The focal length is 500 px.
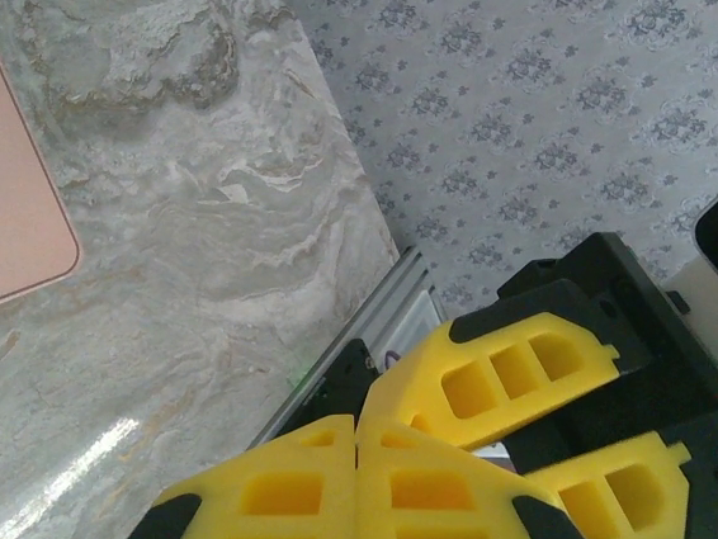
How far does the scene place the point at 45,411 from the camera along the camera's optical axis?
32.6 cm

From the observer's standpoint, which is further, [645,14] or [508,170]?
[508,170]

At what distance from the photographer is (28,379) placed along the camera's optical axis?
1.052 feet

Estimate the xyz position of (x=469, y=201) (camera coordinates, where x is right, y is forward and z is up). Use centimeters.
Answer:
(15.4, 69.5, 9.6)

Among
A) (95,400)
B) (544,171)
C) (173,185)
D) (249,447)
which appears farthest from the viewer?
(544,171)

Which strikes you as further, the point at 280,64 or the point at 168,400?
the point at 280,64

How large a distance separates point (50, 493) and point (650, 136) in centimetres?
65.1

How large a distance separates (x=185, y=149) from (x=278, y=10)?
0.798 ft

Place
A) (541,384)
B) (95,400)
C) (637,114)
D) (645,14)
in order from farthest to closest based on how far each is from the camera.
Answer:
1. (637,114)
2. (645,14)
3. (95,400)
4. (541,384)

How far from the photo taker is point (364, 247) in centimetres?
65.3

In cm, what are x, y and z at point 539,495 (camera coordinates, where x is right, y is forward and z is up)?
(2.3, 6.4, -2.9)

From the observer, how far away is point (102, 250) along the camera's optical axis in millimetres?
371

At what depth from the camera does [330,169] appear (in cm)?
61.5

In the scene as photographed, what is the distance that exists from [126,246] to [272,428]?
0.725 ft

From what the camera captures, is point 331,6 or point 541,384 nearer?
point 541,384

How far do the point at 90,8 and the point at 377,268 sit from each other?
42.8 cm

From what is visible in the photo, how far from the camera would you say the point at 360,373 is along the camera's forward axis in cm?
59.2

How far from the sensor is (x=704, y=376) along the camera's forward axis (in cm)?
12.2

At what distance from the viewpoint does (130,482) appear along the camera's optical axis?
0.366 meters

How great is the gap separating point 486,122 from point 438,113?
0.064m

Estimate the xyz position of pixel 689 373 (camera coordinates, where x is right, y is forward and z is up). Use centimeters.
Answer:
(8.0, 12.1, -2.5)

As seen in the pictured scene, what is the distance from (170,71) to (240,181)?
0.387 ft

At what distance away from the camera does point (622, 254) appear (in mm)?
137
